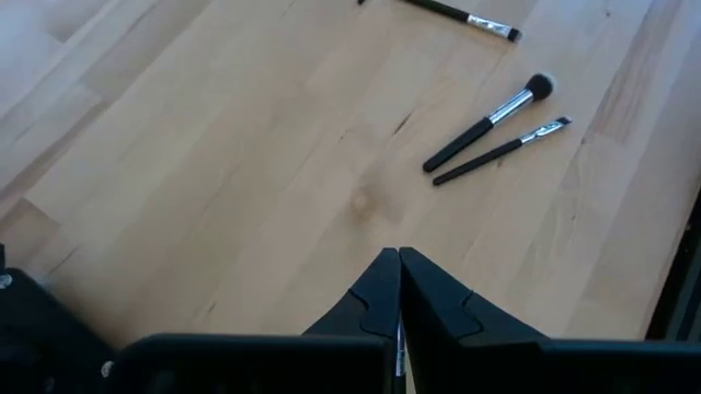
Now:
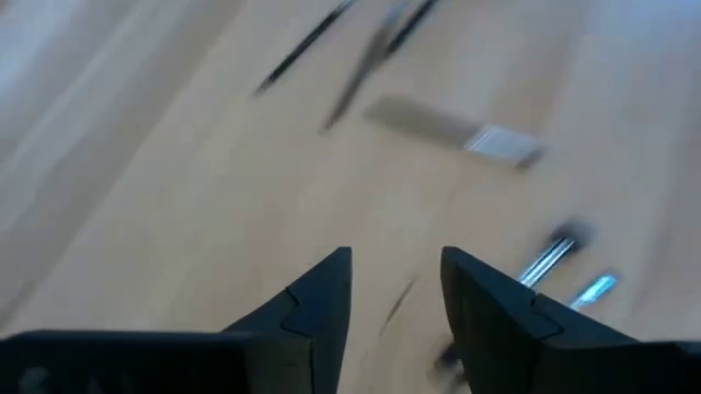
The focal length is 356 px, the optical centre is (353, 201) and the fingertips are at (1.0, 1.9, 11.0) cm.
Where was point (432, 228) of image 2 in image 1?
[432, 78]
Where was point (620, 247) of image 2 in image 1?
[575, 100]
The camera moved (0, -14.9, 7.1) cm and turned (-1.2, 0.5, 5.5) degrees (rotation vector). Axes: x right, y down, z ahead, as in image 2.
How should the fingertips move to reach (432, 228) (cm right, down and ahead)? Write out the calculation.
Match in image 1: (432, 78)
Lens distortion: small
With the camera's turn undone = (432, 78) rotated by (1.2, -0.5, -5.5) degrees = (417, 63)
Parallax in y = 63 - 228 = -165 px
Pixels from centre = 63 - 201 = -138 px
Depth = (focal length * move down - pixels from centre * move ahead) / parallax = (356 * (-14.9) - (-138) * 7.1) / (-165) = (-5304.4 - (-979.8)) / (-165) = -4324.6 / (-165) = 26.2 cm
Right of the camera = (x - centre x) * depth / focal length = (432 - 353) * 26.2 / 356 = 5.8 cm
Down from the camera = (y - centre y) * depth / focal length = (228 - 201) * 26.2 / 356 = 2.0 cm
From the fingertips = (right, down, depth) - fingertips = (5.8, 2.0, 26.2) - (1.0, 1.9, 11.0) = (4.8, 0.1, 15.2) cm
Between the fingers? no
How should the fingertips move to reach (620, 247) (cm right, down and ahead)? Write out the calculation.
Match in image 1: (575, 100)
Lens distortion: small
With the camera's turn undone = (575, 100) rotated by (1.2, -0.5, -5.5) degrees = (561, 72)
Parallax in y = 72 - 247 = -175 px
Pixels from centre = 72 - 201 = -129 px
Depth = (focal length * move down - pixels from centre * move ahead) / parallax = (356 * (-14.9) - (-129) * 7.1) / (-175) = (-5304.4 - (-915.9)) / (-175) = -4388.5 / (-175) = 25.1 cm
Right of the camera: about 19.1 cm
Down from the camera: about 3.3 cm
From the fingertips = (right, down, depth) - fingertips = (19.1, 3.3, 25.1) - (1.0, 1.9, 11.0) = (18.1, 1.4, 14.1) cm
Between the fingers? no
